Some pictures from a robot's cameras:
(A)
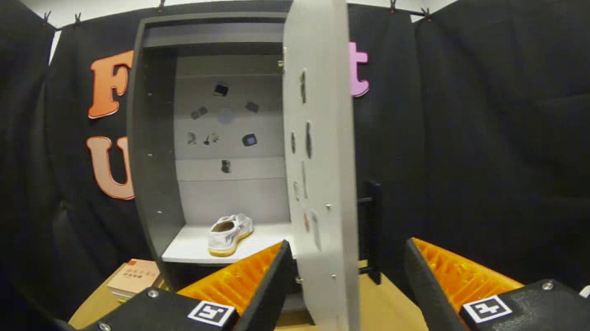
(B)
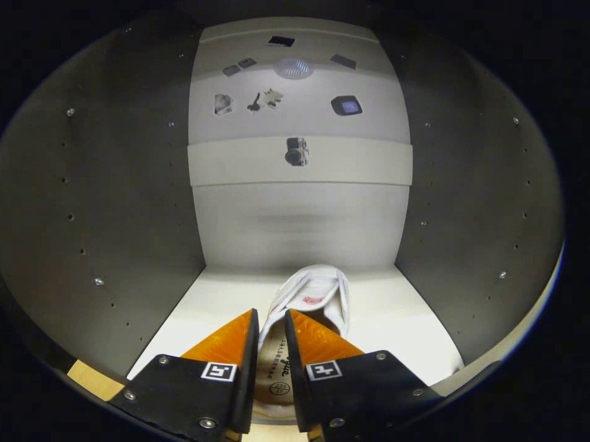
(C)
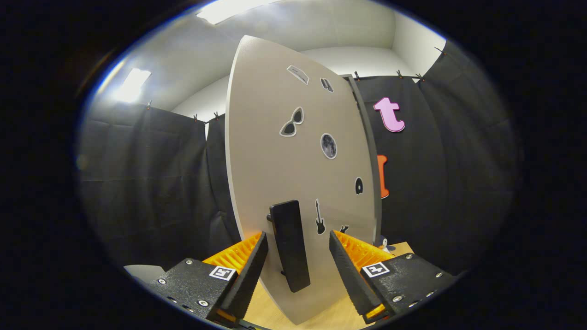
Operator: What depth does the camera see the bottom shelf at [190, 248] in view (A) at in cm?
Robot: 61.4
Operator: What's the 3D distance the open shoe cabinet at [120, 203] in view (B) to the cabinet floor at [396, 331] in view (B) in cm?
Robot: 32.5
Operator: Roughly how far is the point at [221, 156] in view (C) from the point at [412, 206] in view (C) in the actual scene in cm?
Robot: 155.2
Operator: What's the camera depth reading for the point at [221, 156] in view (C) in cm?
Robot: 121.4
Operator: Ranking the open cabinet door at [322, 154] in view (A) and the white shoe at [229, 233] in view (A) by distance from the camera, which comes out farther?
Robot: white shoe
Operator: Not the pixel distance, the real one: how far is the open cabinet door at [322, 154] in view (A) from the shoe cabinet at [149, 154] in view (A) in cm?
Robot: 51.7
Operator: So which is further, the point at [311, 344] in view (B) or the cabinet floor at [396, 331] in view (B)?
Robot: cabinet floor at [396, 331] in view (B)
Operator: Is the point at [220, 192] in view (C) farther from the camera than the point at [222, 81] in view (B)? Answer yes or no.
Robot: Yes
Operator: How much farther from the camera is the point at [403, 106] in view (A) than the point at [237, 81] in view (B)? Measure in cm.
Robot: 95.7
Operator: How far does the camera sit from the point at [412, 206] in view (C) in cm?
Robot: 75.3
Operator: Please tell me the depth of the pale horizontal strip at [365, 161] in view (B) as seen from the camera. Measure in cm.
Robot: 27.6
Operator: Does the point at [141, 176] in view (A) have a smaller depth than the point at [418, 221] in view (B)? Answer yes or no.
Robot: No
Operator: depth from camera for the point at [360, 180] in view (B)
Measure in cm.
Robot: 28.5
